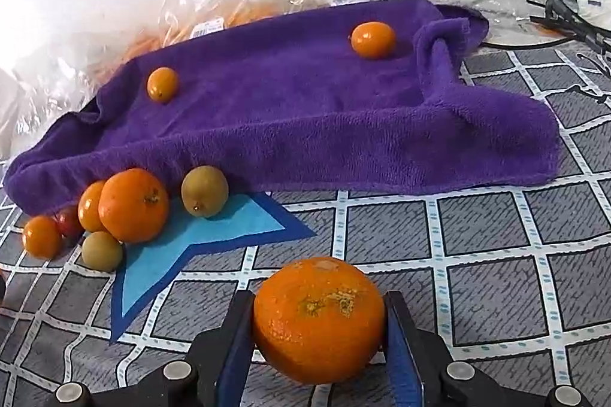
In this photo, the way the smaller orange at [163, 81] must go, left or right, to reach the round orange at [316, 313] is right.
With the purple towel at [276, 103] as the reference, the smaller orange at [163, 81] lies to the left in the picture.
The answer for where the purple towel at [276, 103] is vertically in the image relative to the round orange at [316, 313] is up.
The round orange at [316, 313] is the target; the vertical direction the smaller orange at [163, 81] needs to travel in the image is down.
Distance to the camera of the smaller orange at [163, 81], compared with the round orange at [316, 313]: farther.
